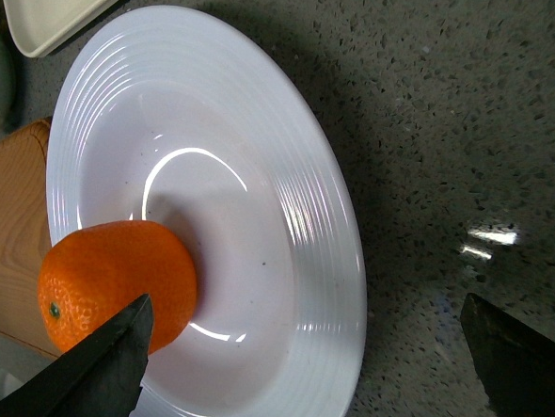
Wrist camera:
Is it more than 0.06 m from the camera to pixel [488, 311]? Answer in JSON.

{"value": true}

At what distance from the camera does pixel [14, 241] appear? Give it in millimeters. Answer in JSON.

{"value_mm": 353}

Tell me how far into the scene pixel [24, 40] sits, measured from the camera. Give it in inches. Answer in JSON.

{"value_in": 10.8}

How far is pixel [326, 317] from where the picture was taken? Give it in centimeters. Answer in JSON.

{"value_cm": 12.9}

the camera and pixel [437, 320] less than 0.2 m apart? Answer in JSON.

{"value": true}

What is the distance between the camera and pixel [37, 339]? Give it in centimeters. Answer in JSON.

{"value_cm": 35.7}

